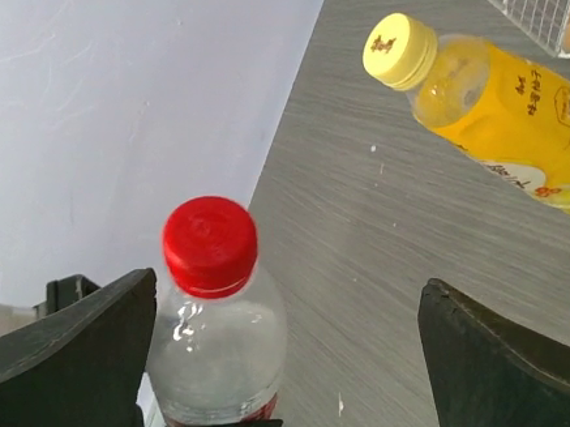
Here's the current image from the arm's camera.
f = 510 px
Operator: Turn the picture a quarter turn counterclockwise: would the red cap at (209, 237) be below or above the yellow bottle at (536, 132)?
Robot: Below
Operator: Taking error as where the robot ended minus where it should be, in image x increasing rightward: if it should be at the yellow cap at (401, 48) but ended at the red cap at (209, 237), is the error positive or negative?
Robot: Negative
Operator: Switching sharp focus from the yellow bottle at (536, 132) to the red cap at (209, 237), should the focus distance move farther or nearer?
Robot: Nearer
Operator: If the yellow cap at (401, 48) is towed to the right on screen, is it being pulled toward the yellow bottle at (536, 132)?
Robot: Yes
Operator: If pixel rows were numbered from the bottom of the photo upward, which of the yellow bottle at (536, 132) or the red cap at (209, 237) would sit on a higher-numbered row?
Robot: The yellow bottle
